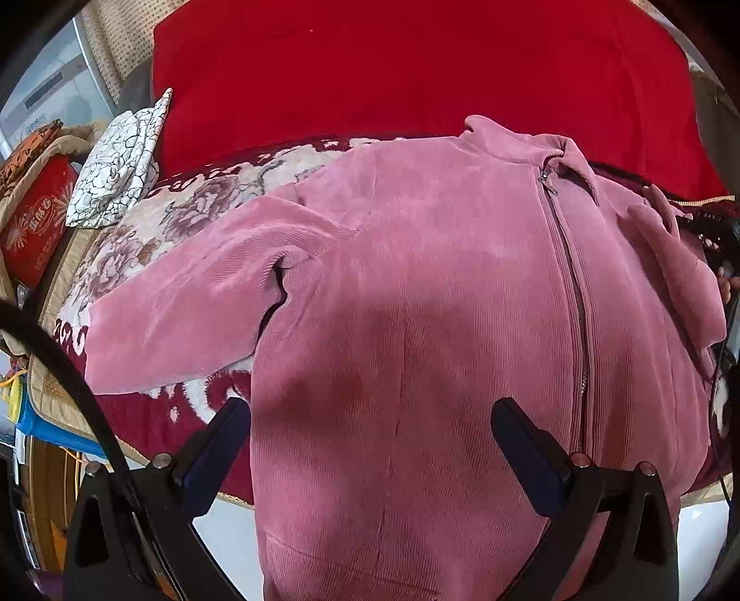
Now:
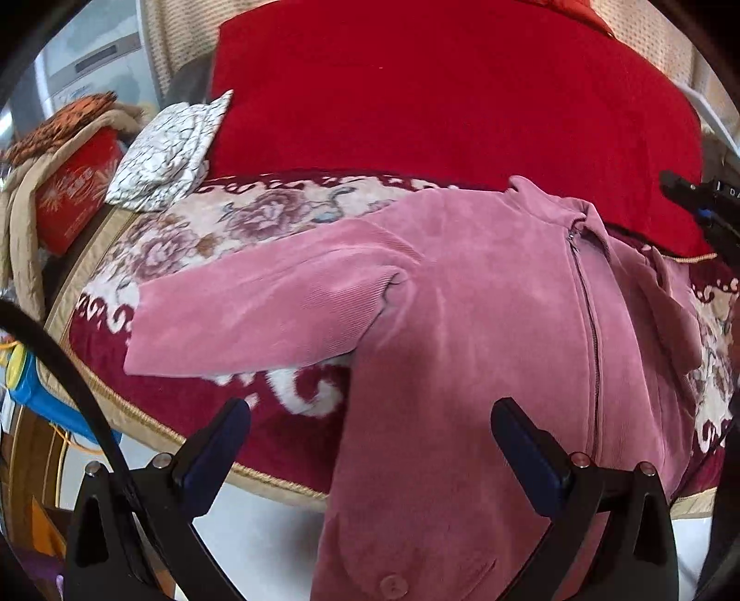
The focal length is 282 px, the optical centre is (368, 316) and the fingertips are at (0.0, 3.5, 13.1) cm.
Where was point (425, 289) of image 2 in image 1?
[337, 265]
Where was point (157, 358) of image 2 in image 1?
[106, 377]
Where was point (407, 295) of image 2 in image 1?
[311, 277]
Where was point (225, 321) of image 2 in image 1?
[148, 332]
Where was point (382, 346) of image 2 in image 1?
[282, 344]
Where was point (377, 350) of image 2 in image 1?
[277, 349]
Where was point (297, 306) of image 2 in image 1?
[194, 309]
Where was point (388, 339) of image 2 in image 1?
[288, 334]
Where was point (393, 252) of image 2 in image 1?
[296, 227]
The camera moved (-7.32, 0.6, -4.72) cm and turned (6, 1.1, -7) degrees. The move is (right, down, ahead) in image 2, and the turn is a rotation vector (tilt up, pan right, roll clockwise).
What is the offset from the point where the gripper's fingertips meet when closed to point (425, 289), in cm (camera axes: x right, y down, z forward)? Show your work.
Match in image 1: (337, 265)
Lens distortion: small
With the camera's turn undone = (337, 265) rotated by (-6, -1.1, 7) degrees = (337, 291)
Shift in x = 337 − 425 = -88 px
Pixels from centre = 337 − 368 = -31 px
Depth = (focal length × move right − pixels from centre × move ahead) / shift = (282 × (-7.32) − (-31) × (-4.72)) / (-88) = (-2064.24 − 146.32) / (-88) = -2210.56 / (-88) = 25.1 cm
Right of the camera ≈ 5.2 cm
Down from the camera ≈ -2.5 cm
Offset = (right, down, depth) − fingertips = (5.2, -2.5, 25.1) − (0.0, 3.5, 13.1) = (5.2, -6.0, 12.0) cm
Would the fingertips close on that exact spot? no
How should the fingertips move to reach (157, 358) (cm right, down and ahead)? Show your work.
Match in image 1: (106, 377)
Lens distortion: too large to triangulate
Depth by eye ≈ 23.8 cm
Right of the camera ≈ -22.6 cm
Down from the camera ≈ 4.5 cm
Offset = (right, down, depth) − fingertips = (-22.6, 4.5, 23.8) − (0.0, 3.5, 13.1) = (-22.6, 1.0, 10.7) cm
Would the fingertips close on that exact spot? no
